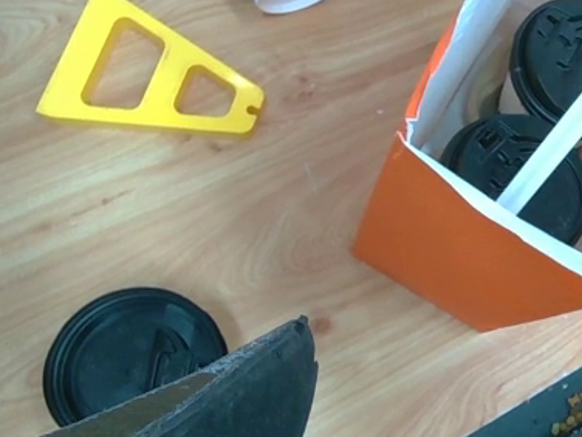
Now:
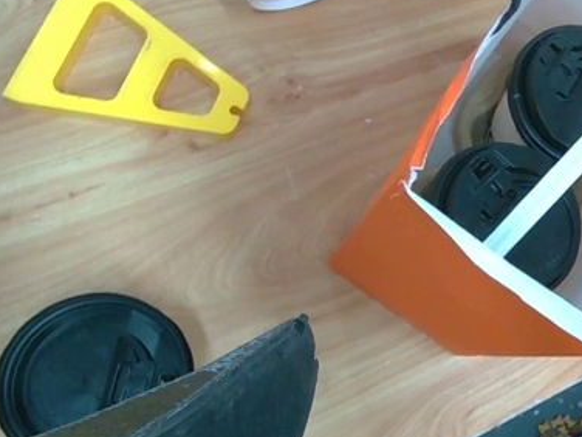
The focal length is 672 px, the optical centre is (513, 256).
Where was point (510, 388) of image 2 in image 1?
[536, 362]
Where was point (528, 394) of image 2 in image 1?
[555, 367]
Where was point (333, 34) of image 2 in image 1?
[341, 32]
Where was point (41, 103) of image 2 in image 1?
[71, 116]
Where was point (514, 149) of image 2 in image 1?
[518, 119]
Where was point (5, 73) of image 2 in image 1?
[37, 91]
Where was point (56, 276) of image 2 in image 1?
[95, 278]
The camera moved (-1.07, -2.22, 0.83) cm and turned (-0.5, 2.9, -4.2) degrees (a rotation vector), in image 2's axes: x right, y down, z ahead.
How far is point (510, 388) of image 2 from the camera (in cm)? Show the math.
In image 1: (536, 362)
Lens distortion: small
Corrected for the turn = (536, 362) rotated by (0.5, -2.9, 4.2) degrees = (494, 356)
Shift in y = 356 − 388 = -32 px
Pixels from centre = 356 − 256 = 100 px
Depth = (focal length × move down − pixels from centre × move ahead) ÷ shift = (672 × (-2.22) − 100 × 0.83) ÷ (-32) = (-1491.84 − 83) ÷ (-32) = -1574.84 ÷ (-32) = 49.2 cm
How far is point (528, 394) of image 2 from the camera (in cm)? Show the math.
In image 1: (555, 367)
Lens distortion: small
Corrected for the turn = (555, 367) rotated by (0.5, -2.9, 4.2) degrees = (513, 362)
Shift in y = 362 − 394 = -32 px
Pixels from centre = 362 − 256 = 106 px
Depth = (focal length × move down − pixels from centre × move ahead) ÷ shift = (672 × (-2.22) − 106 × 0.83) ÷ (-32) = (-1491.84 − 87.98) ÷ (-32) = -1579.82 ÷ (-32) = 49.4 cm
